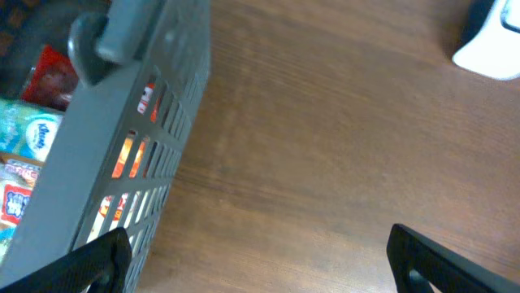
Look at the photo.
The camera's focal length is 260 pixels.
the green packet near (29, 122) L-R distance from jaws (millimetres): 187 to the left
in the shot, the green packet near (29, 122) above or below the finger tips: above
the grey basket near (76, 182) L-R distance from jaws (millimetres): 72 to the left
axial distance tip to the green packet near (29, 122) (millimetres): 127
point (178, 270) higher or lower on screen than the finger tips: lower
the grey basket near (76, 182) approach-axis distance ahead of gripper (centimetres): 1.6
